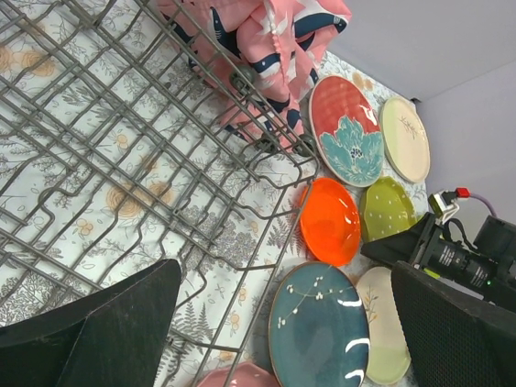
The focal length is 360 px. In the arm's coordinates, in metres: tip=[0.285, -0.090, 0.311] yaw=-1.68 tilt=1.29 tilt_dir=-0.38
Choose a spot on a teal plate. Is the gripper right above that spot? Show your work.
Teal plate: pixel (318, 326)
Going straight down, the gripper lands at: (82, 305)
Gap right in the picture ~ 0.326 m
Gap up in the picture ~ -0.011 m
Picture right, in the arm's axes = (cos(yaw), sin(yaw)) = (cos(-1.68), sin(-1.68)) = (-0.109, -0.994)
Picture up, in the arm's axes = (-sin(yaw), cos(yaw)) = (0.994, -0.109)
Move = gap right * picture right + gap up * picture up = 0.326 * (-0.109, -0.994) + (-0.011) * (0.994, -0.109) = (-0.046, -0.323) m
New position = tip + move = (0.285, -0.090) + (-0.046, -0.323) = (0.239, -0.413) m
Distance to move = sqrt((-0.046)**2 + (-0.323)**2) = 0.326 m
Lined up (within 0.02 m)? 0.326 >= 0.02, so no
